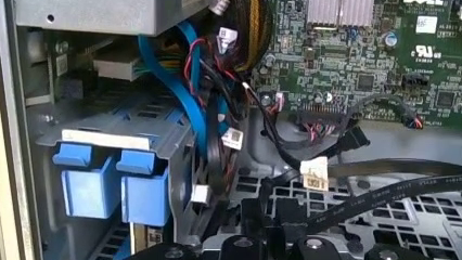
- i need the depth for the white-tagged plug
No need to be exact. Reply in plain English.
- The distance from the camera to the white-tagged plug is 0.22 meters.
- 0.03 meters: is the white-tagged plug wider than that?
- no
